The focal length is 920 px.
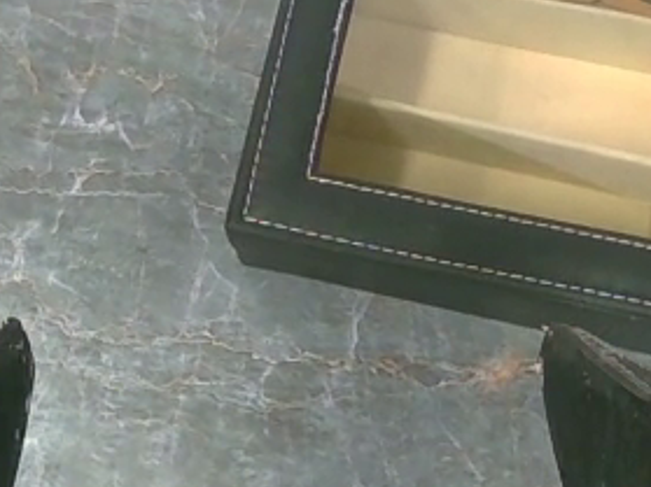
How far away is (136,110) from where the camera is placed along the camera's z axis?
40.2 centimetres

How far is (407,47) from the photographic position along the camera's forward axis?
1.118 feet

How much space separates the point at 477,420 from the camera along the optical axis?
0.377 metres

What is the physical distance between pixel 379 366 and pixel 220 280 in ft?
0.249

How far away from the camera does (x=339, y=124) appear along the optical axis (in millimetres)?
322

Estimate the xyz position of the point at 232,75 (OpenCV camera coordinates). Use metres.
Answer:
(-0.042, -0.075, 0.405)

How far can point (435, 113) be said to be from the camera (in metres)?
0.339

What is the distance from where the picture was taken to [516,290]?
1.041 ft

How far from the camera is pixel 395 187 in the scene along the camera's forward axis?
1.053 feet

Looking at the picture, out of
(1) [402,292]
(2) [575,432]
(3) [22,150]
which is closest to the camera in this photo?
(2) [575,432]

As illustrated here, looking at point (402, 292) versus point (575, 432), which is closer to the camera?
point (575, 432)

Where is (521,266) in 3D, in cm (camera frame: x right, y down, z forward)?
(6.6, 0.8, 31.2)

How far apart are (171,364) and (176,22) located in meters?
0.154

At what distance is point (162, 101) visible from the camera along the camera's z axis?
40.3 centimetres

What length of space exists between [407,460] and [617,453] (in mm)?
263

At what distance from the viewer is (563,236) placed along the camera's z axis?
0.315 metres

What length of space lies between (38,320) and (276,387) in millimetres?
105

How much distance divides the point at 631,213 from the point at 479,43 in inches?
3.51

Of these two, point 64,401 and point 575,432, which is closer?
point 575,432

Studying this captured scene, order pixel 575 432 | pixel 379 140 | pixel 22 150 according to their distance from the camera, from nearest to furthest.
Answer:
1. pixel 575 432
2. pixel 379 140
3. pixel 22 150

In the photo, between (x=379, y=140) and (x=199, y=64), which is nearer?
(x=379, y=140)

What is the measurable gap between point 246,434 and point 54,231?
0.120m

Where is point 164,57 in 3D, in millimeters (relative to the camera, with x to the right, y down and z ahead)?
(-73, -84, 407)
